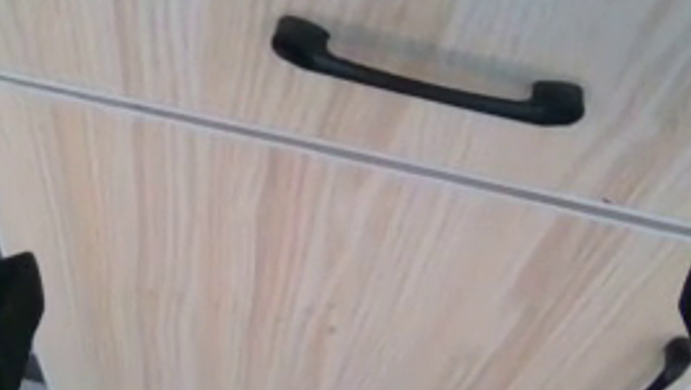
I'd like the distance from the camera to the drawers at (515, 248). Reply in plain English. Roughly 42.6 cm from the viewpoint.
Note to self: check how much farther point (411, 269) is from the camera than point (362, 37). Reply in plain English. About 11.0 cm further away.
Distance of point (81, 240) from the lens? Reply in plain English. Around 47.5 cm.
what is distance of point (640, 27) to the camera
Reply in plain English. About 31.6 cm from the camera.
